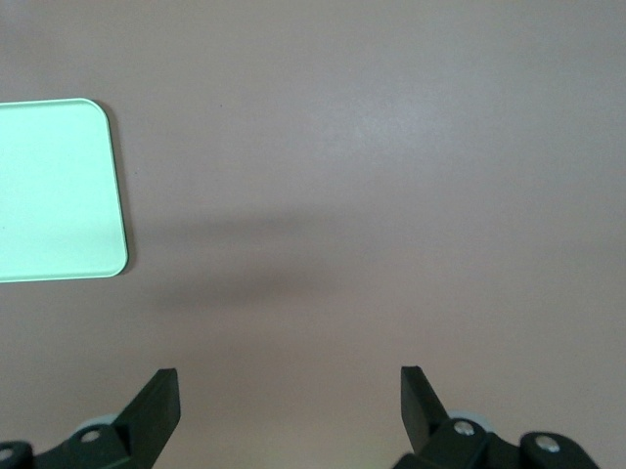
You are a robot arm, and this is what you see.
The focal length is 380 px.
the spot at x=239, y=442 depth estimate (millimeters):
646
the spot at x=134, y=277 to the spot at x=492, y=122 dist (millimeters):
587
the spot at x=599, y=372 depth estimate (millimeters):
605
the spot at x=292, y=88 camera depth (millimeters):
536
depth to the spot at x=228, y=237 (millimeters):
579
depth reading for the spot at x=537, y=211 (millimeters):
559
